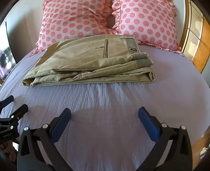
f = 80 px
Input: Where along the depth axis is the striped grey waistband seen at (x=132, y=45), counting from the camera? Give it in centimeters. Roughly is fine.
Output: ~22 cm
Input: camera to the spot at (x=172, y=96) distance pls
Give it in centimeters. Roughly is fine.
Output: ~13 cm
Input: Could you estimate how far the spot at (x=87, y=74) is from the camera? Give it in centimeters. Roughly is fine.
Output: ~14 cm
Input: Please identify which of the lilac textured bedspread seen at (x=111, y=105) and the spot at (x=152, y=56) is nearest the camera.
Output: The lilac textured bedspread seen at (x=111, y=105)
Input: I want to know how far the spot at (x=113, y=20) is from the camera. Give it in centimeters. Roughly is fine.
Output: ~38 cm
Input: How far does the spot at (x=64, y=121) lie from the point of view of this shot? Give it in centimeters. Roughly is fine.
Output: ~9 cm
Input: Which one is less deep in the scene, the spot at (x=130, y=83) or the spot at (x=117, y=104)?
Output: The spot at (x=117, y=104)
